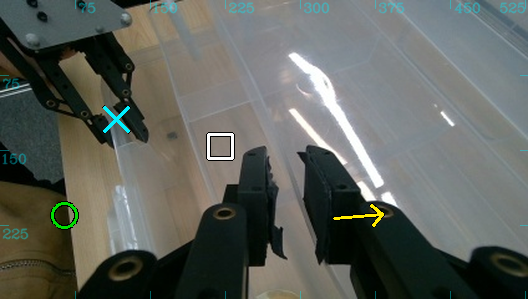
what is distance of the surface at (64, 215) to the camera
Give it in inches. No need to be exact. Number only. 12
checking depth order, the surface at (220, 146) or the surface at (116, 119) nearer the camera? surface at (116, 119)
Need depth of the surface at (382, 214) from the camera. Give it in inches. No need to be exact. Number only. 3
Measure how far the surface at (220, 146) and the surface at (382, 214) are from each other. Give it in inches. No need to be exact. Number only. 11
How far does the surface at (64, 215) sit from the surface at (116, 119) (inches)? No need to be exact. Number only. 6
